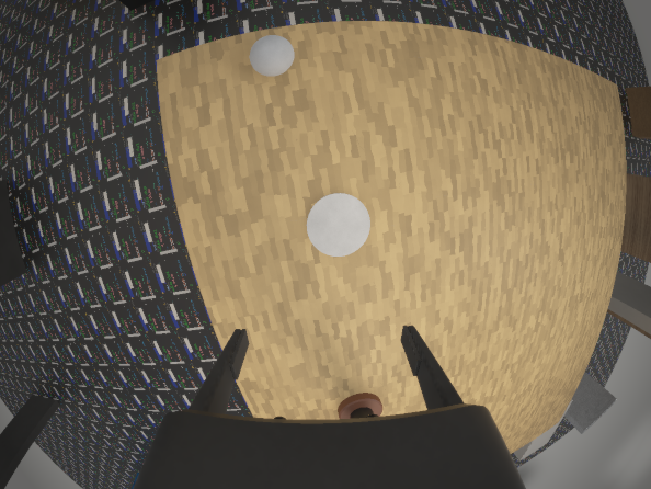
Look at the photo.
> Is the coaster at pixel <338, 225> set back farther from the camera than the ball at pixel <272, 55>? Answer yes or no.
yes
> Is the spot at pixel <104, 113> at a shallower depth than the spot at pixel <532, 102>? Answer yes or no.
no
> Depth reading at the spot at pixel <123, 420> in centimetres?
137.3
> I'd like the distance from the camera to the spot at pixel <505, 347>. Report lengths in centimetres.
49.5
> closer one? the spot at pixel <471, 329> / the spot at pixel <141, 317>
spot at pixel <471, 329>
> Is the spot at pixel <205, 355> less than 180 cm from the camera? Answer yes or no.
yes
